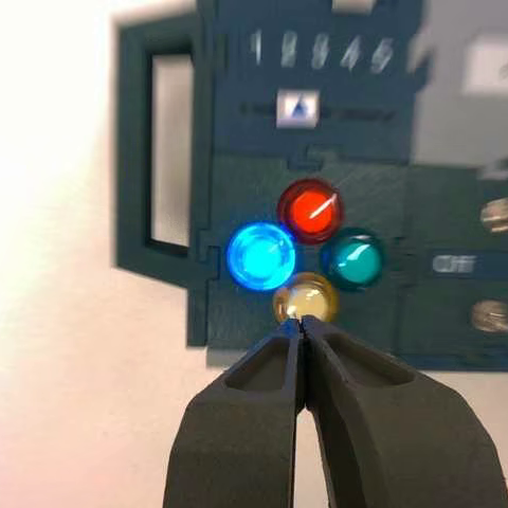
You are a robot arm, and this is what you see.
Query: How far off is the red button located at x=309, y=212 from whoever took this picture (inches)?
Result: About 9.0 inches
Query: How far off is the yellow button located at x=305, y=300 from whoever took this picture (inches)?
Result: About 9.2 inches
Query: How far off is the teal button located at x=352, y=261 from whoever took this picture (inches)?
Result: About 9.1 inches
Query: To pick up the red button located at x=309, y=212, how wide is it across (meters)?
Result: About 0.033 meters
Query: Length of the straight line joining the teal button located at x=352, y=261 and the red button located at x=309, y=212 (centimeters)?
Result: About 3.3 centimeters
